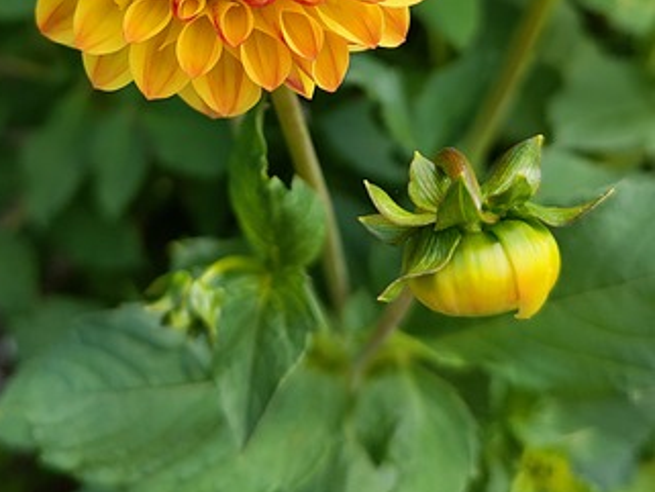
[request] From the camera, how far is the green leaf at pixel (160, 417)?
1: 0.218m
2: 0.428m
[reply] 2
